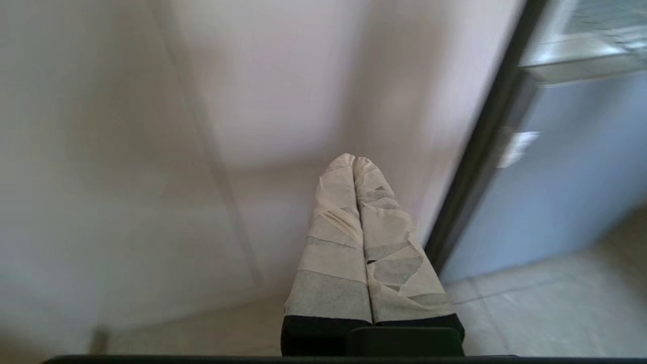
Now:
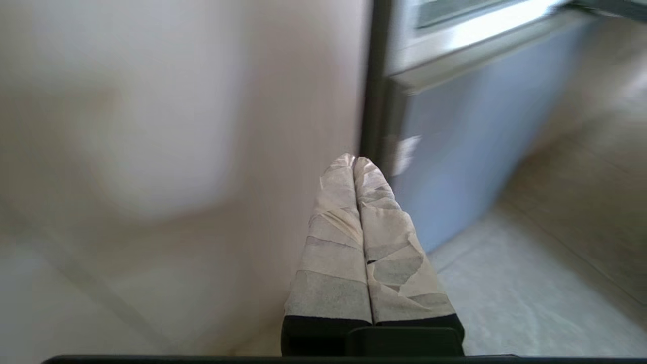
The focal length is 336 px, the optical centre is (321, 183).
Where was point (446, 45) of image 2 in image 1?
[591, 49]
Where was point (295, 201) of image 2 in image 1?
[398, 170]
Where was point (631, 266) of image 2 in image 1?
out of view
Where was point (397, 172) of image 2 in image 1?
[503, 165]
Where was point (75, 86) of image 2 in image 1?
[281, 19]
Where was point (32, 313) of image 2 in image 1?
[186, 195]
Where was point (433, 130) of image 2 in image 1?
[554, 131]
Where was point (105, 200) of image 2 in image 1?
[263, 118]
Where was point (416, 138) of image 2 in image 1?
[534, 134]
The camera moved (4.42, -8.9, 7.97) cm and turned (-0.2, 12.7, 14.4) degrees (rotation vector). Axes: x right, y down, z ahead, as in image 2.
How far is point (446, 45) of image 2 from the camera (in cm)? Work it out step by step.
In image 1: (591, 49)
Lens distortion: small
With the camera's turn undone = (591, 49) rotated by (0.2, -12.7, -14.4) degrees = (452, 17)
Shift in y = 17 − 45 = -28 px
Pixels from centre = 17 − 183 = -166 px
Depth = (focal length × move down − pixels from centre × move ahead) / shift = (336 × (-8.9) − (-166) × 7.97) / (-28) = (-2990.4 − (-1323.02)) / (-28) = -1667.38 / (-28) = 59.5 cm
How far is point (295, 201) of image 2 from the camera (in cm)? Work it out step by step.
In image 1: (398, 170)
Lens distortion: small
With the camera's turn undone = (398, 170) rotated by (0.2, -12.7, -14.4) degrees = (317, 160)
Shift in y = 160 − 201 = -41 px
Pixels from centre = 160 − 183 = -23 px
Depth = (focal length × move down − pixels from centre × move ahead) / shift = (336 × (-8.9) − (-23) × 7.97) / (-41) = (-2990.4 − (-183.31)) / (-41) = -2807.09 / (-41) = 68.5 cm
